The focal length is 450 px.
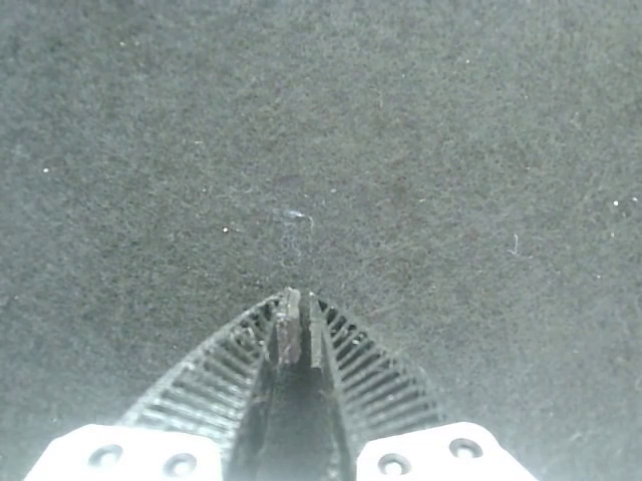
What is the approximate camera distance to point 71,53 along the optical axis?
0.452 feet

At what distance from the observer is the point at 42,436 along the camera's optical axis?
13.3cm

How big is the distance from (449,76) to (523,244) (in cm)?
5.2

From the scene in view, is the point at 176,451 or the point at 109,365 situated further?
the point at 109,365

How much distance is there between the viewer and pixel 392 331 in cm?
12.9

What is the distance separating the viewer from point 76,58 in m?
0.138

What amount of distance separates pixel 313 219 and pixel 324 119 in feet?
0.096

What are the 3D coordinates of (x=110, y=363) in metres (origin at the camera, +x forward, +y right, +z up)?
(0.134, -0.060, -0.038)

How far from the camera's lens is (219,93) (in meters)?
0.134

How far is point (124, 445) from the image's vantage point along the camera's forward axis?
75mm

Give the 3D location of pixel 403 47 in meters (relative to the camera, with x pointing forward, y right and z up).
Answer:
(0.131, 0.025, 0.054)

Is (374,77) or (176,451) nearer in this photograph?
(176,451)

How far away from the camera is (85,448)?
74mm

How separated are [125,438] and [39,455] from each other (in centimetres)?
8.3

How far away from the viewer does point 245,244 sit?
133 mm

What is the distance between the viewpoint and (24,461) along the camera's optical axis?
5.22 inches

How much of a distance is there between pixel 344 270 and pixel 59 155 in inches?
3.61

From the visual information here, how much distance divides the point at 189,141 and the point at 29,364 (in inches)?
3.18

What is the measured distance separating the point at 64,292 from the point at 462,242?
0.117m

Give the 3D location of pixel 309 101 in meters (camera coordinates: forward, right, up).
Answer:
(0.133, -0.002, 0.039)

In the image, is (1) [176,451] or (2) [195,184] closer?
(1) [176,451]
